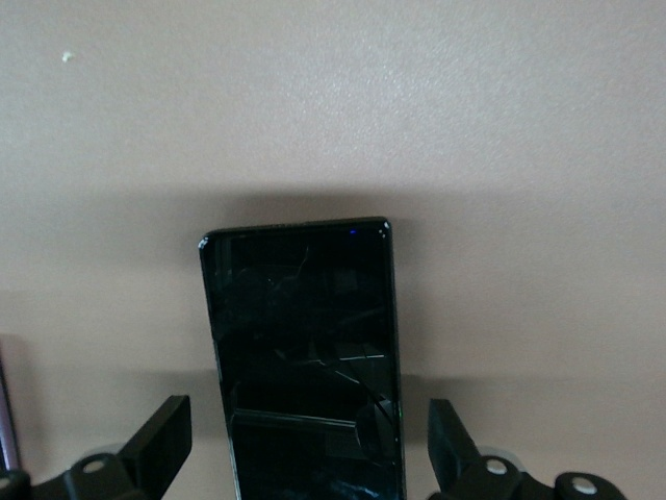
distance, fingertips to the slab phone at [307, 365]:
1.3in
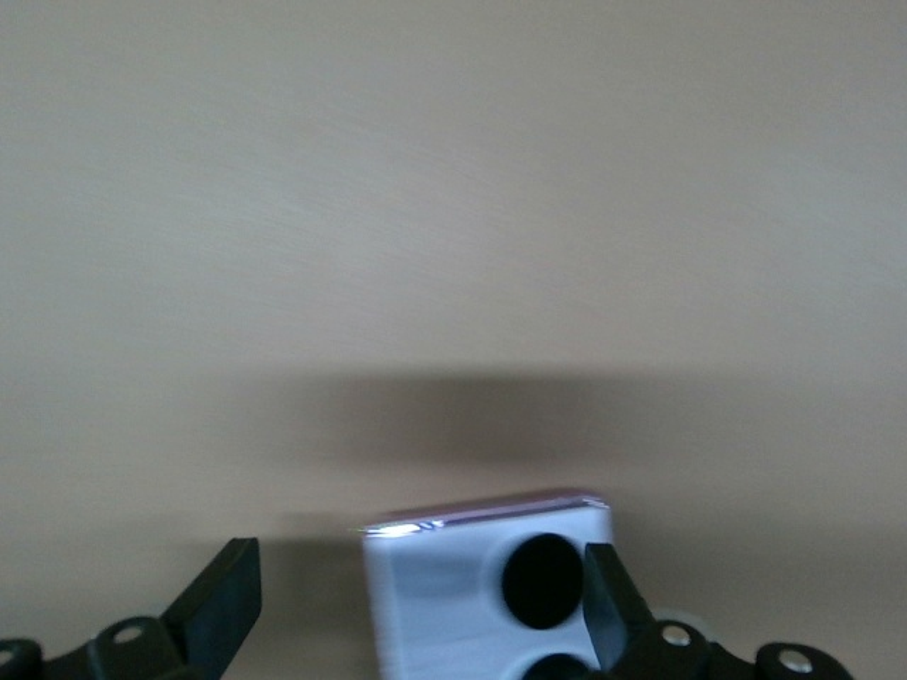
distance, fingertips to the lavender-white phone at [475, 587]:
0.8in
